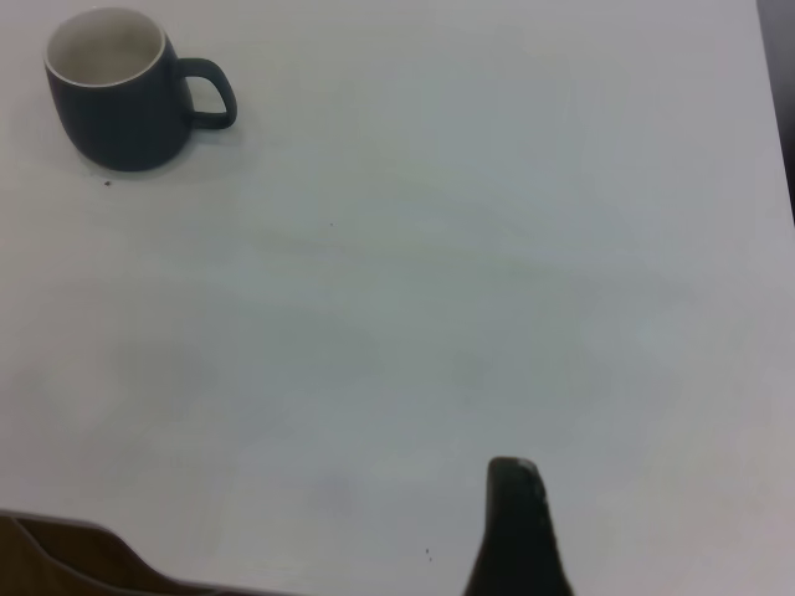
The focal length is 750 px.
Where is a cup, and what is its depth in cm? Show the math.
Location: (117, 75)
Edge pixels: (61, 119), (182, 58)
Size in pixels = sqrt((182 - 61)^2 + (119 - 58)^2) = 136 px
Actual size: about 9.6 cm
Depth = focal length * actual size / size in pixels = 750 * 9.6 / 136 = 52.9 cm
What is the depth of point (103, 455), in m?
0.475
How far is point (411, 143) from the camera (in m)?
0.598
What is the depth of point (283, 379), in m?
0.502
